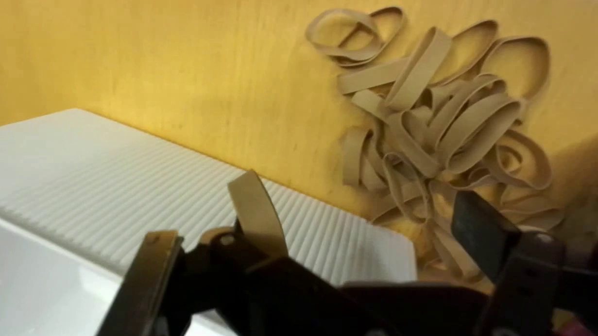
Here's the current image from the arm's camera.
The point at (153,309) is how far from the camera?
=> 82 mm
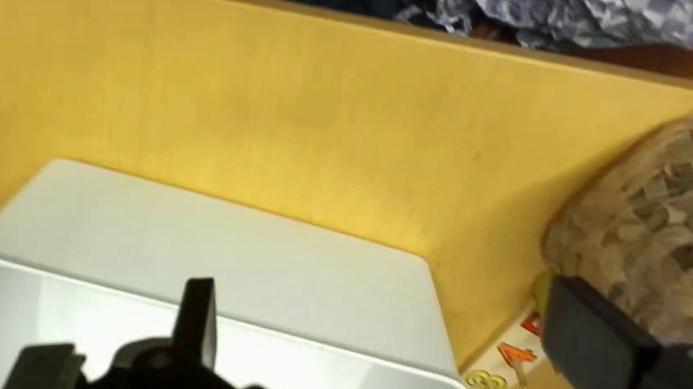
The point at (128,270) is how far from the camera?
=> 416 mm
